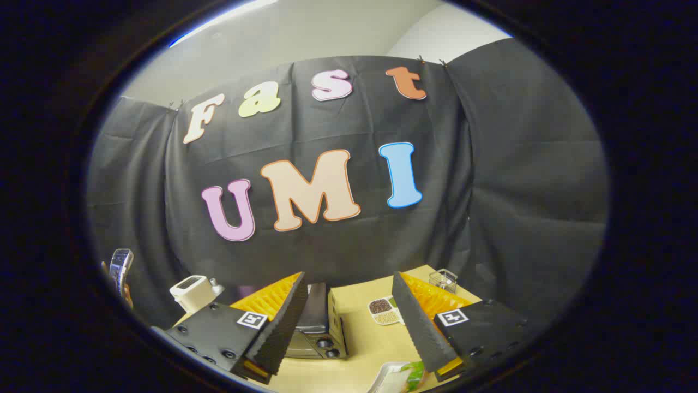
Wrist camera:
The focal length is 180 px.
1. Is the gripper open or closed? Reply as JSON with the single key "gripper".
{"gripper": "open"}
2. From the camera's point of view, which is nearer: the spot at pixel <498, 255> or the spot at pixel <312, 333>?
the spot at pixel <312, 333>
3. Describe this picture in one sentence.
A fisheye view shows a gripper's two fingers over a wooden-coloured table with an oven-like appliance and a few other items, in front of a black curtain with colourful letters on it.
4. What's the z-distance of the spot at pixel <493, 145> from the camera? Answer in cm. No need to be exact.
59 centimetres
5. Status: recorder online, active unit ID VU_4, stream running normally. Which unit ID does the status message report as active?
VU_4
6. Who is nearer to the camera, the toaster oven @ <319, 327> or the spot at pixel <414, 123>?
the toaster oven @ <319, 327>
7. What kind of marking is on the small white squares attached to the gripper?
Black-and-white square marker patterns
